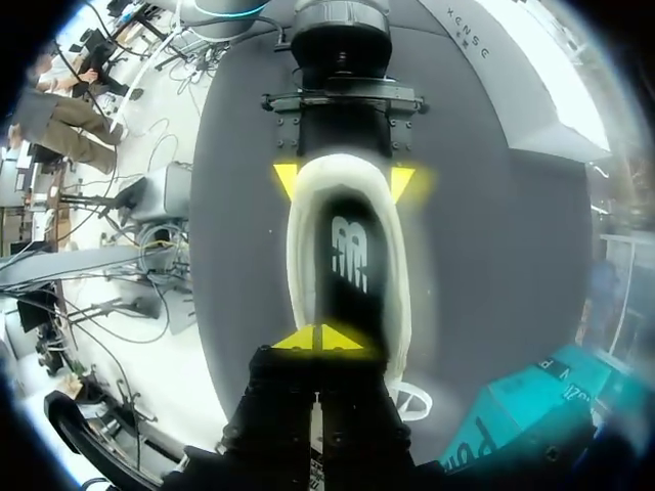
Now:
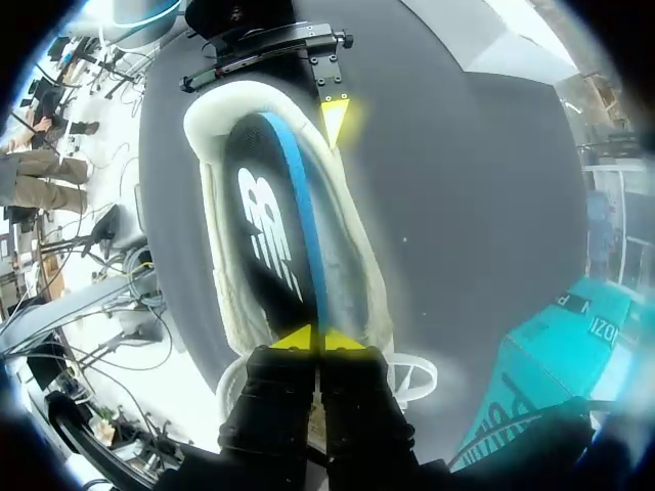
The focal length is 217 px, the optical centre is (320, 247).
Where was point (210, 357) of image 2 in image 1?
[222, 354]
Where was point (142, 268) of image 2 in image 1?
[156, 245]
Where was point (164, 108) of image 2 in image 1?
[230, 110]
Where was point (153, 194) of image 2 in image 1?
[204, 194]
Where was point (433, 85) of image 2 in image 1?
[481, 159]
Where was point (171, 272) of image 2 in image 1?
[208, 272]
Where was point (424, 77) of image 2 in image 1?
[475, 150]
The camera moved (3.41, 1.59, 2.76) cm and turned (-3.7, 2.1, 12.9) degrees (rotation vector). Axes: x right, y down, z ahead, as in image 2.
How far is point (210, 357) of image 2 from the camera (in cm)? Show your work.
Match in image 1: (222, 354)
Lens distortion: too large to triangulate
Estimated depth ≈ 21.2 cm
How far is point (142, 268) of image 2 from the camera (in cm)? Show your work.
Match in image 1: (156, 245)
Lens distortion: too large to triangulate
Estimated depth ≈ 73.1 cm
